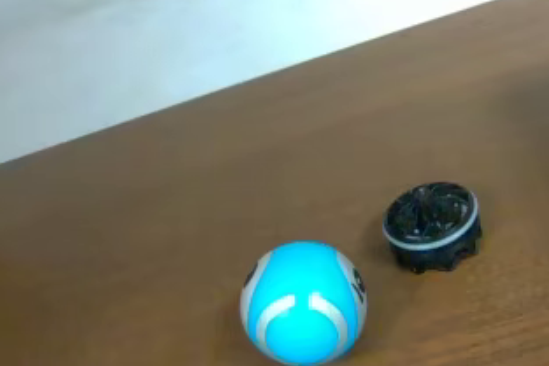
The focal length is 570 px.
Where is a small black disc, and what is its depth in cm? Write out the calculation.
Position in the image: (432, 225)
Edges: (383, 230), (479, 224)
Span in pixels = sqrt((479 - 383)^2 + (230 - 224)^2) = 96 px
Physical span ≈ 5.2 cm
Depth = focal length * physical span / span in pixels = 570 * 5.2 / 96 = 30.9 cm
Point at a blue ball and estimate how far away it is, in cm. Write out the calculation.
Position in the image: (304, 303)
Edges: (303, 240), (303, 365)
Span in pixels = 365 - 240 = 125 px
Physical span ≈ 5.7 cm
Depth = focal length * physical span / span in pixels = 570 * 5.7 / 125 = 26.0 cm
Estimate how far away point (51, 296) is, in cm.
41.1
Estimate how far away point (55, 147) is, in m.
0.638
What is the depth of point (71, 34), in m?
0.566
